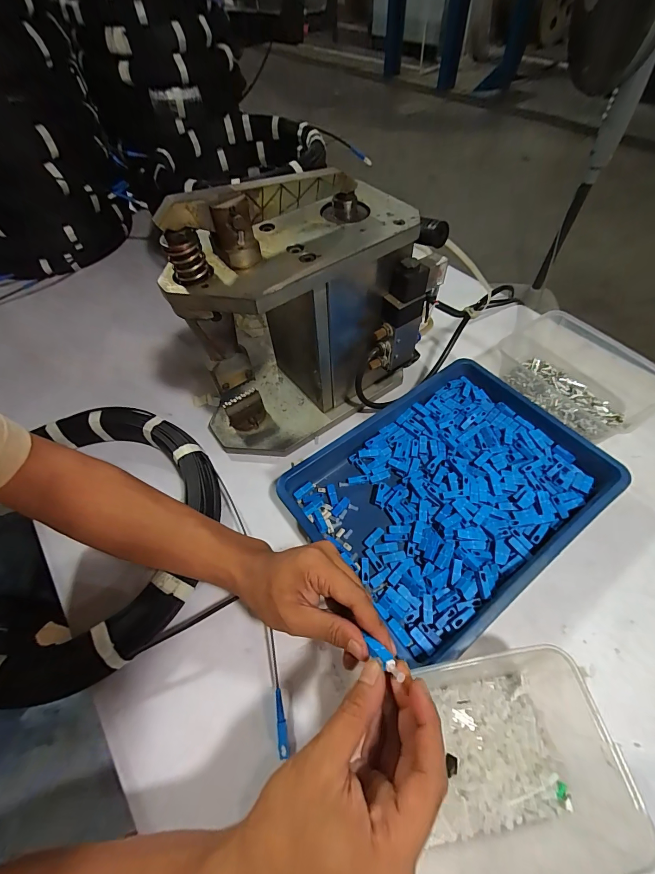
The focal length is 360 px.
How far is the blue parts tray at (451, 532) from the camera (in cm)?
40.5
